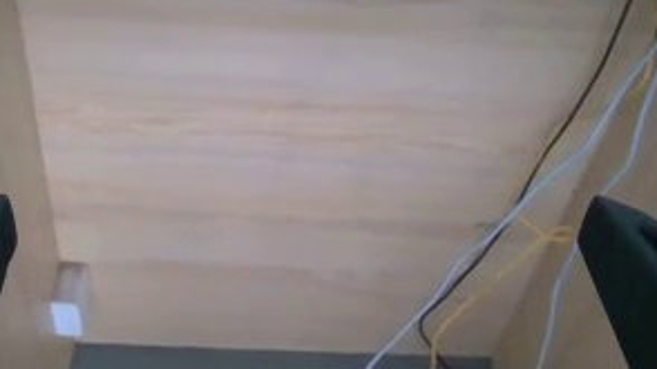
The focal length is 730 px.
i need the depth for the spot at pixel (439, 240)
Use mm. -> 1173 millimetres
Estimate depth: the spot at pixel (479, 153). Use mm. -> 1066 millimetres
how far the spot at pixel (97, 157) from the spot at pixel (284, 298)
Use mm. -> 403 millimetres
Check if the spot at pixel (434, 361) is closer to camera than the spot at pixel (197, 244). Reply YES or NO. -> NO
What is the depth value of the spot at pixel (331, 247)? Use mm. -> 1165 millimetres
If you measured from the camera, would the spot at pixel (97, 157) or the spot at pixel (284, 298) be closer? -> the spot at pixel (97, 157)
